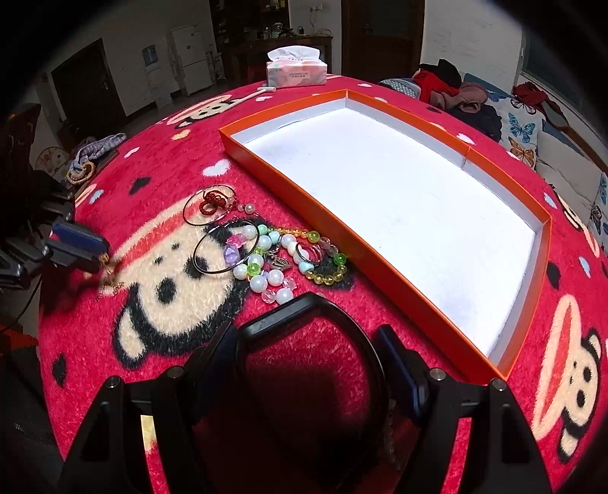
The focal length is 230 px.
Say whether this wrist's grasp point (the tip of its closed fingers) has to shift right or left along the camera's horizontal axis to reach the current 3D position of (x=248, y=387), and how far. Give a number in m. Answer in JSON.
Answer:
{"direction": "left", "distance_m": 0.030}

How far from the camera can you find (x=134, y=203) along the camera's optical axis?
0.196 m

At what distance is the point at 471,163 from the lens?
185mm

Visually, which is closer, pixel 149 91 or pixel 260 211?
pixel 260 211

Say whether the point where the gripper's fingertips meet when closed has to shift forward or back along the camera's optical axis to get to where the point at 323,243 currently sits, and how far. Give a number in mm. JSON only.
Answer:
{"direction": "forward", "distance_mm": 21}

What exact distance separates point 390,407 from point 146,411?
110 mm

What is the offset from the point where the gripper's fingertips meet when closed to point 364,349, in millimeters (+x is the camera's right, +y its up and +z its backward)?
(30, -9, 15)

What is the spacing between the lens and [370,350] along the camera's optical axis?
0.110 meters

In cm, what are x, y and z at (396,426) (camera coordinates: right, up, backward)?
(4.8, -8.5, -9.2)

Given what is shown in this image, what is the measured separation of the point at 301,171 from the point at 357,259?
0.350ft

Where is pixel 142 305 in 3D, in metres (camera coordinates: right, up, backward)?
(-0.112, -0.029, -0.132)

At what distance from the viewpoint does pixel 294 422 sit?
96 millimetres

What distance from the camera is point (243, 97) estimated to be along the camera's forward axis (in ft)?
1.188

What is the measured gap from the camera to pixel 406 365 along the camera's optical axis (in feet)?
0.254

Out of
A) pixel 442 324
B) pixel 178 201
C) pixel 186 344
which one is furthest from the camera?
pixel 178 201

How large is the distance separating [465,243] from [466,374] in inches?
3.88

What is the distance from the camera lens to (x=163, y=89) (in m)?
2.700

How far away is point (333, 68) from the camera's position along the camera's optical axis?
1.860m

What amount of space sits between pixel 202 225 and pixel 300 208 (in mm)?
78

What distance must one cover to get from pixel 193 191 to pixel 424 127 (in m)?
0.257

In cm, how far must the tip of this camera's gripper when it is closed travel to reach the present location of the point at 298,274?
3.3

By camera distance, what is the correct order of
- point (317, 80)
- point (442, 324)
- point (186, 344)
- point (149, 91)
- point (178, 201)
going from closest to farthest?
point (442, 324)
point (186, 344)
point (178, 201)
point (317, 80)
point (149, 91)

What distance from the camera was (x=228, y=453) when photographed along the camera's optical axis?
84 millimetres

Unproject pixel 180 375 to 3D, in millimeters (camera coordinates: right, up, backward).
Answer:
(-43, -39, -66)

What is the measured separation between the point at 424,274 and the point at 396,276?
0.045 m

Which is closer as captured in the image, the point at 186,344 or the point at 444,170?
the point at 186,344

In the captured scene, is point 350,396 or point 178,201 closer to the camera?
point 350,396
